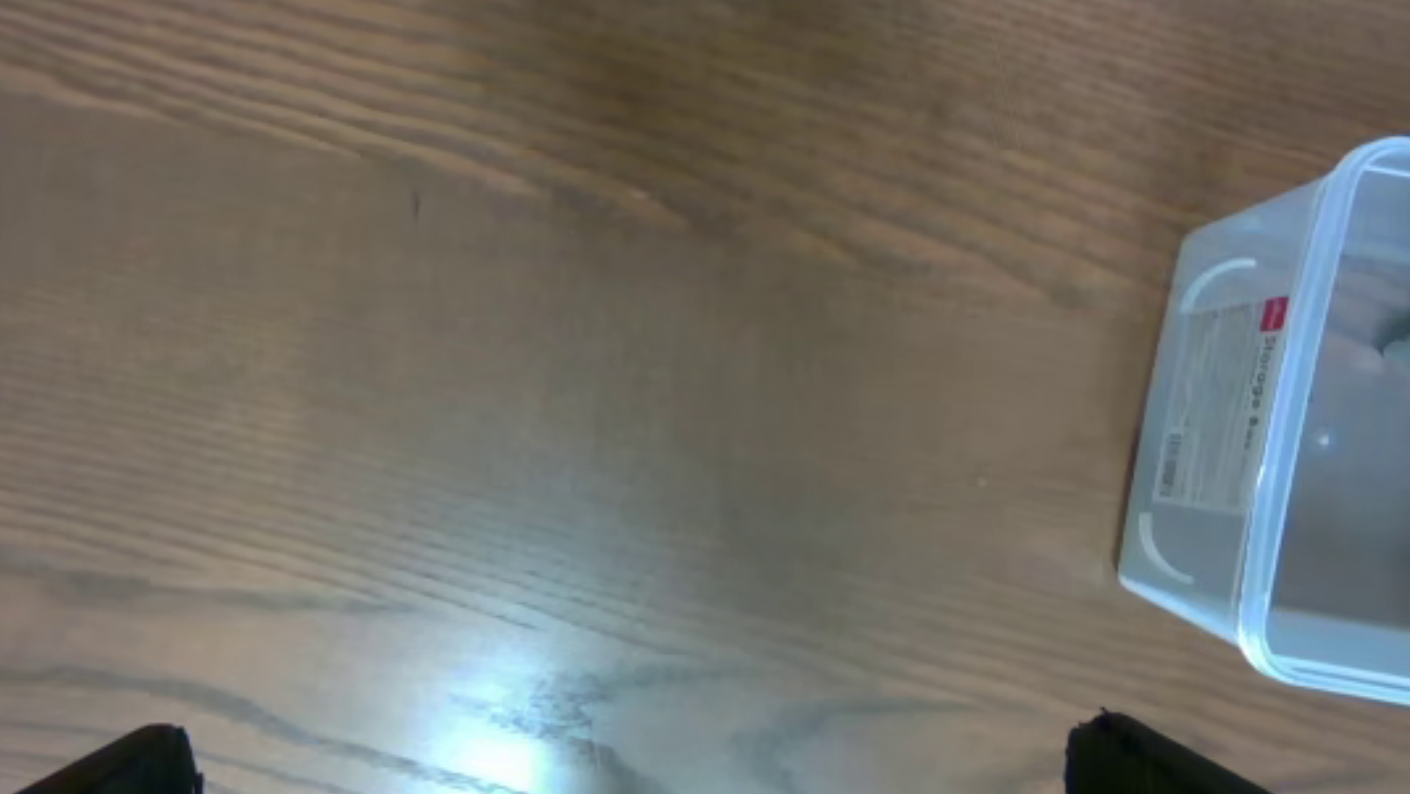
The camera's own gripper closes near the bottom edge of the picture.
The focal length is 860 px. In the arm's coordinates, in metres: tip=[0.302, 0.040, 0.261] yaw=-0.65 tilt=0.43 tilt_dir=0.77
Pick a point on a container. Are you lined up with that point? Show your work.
Container: pixel (1313, 498)
Spot straight below the gripper: (613, 516)
Gap right in the picture ≈ 0.319 m
Gap up in the picture ≈ 0.011 m
Picture right, in the arm's axes = (cos(yaw), sin(yaw)) = (cos(-0.65), sin(-0.65)) = (0.796, -0.605)
Picture up, in the arm's axes = (-sin(yaw), cos(yaw)) = (0.605, 0.796)
Move = gap right × picture right + gap up × picture up = 0.319 × (0.796, -0.605) + 0.011 × (0.605, 0.796) = (0.261, -0.184) m
Goal = tip + move = (0.302, 0.040) + (0.261, -0.184) = (0.563, -0.144) m
Distance to move = √(0.261² + (-0.184)²) = 0.319 m
Lined up (within 0.02 m)? 0.319 ≥ 0.02, so no
